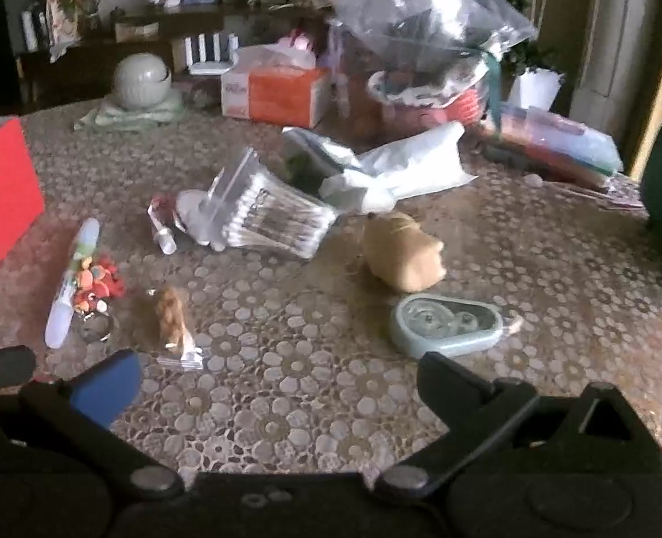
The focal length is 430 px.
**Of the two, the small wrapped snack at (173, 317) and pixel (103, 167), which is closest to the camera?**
the small wrapped snack at (173, 317)

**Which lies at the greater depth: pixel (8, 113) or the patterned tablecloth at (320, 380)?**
pixel (8, 113)

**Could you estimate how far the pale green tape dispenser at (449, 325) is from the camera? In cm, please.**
around 27.7 centimeters

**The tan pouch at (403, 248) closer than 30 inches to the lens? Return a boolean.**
true

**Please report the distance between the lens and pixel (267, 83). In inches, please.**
around 19.8 inches

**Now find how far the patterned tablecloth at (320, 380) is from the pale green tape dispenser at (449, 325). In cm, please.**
around 9.3 centimeters

